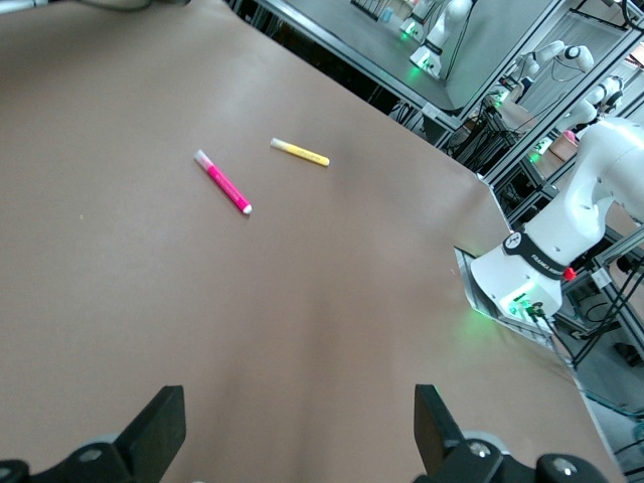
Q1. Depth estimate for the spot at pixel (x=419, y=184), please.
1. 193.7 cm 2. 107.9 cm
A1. 2

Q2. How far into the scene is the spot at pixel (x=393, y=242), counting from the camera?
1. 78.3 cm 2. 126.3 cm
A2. 1

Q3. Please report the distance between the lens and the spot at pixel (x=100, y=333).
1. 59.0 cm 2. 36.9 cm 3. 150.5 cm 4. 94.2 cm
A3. 2

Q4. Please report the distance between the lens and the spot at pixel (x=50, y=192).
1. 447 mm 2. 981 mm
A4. 1

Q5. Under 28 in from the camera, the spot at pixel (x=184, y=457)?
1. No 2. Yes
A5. 2

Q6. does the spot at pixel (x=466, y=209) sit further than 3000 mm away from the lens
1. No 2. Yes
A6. 1

